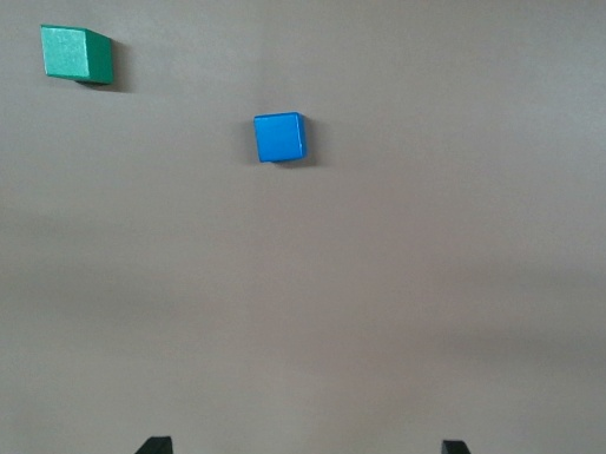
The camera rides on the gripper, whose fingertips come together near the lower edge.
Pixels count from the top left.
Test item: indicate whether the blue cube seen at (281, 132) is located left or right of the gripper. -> Left.
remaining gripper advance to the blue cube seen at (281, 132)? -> 361 mm.
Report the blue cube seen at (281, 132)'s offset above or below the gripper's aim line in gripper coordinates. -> 187 mm up.
